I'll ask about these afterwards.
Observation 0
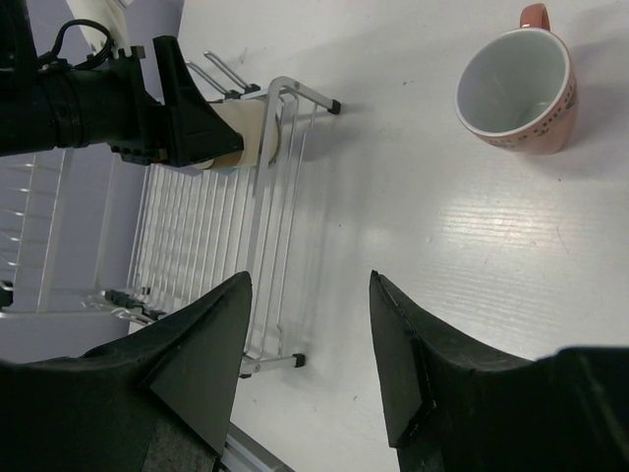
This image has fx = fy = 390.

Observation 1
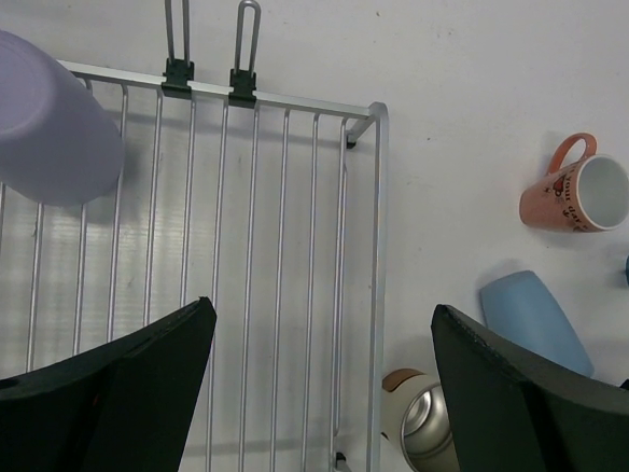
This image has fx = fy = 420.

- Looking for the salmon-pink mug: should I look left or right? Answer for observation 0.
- right
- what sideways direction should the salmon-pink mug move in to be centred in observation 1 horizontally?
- left
